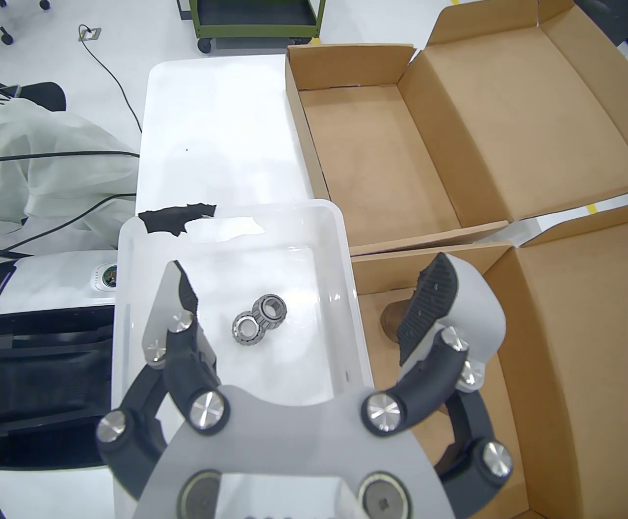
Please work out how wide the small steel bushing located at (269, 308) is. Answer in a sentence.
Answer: The estimated width of the small steel bushing located at (269, 308) is 3.5 cm.
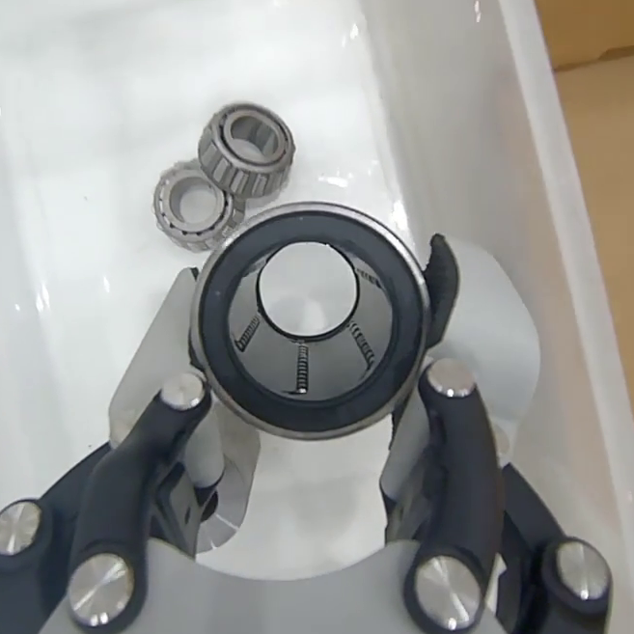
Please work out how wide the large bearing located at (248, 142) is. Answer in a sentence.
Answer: The estimated width of the large bearing located at (248, 142) is 3.5 cm.
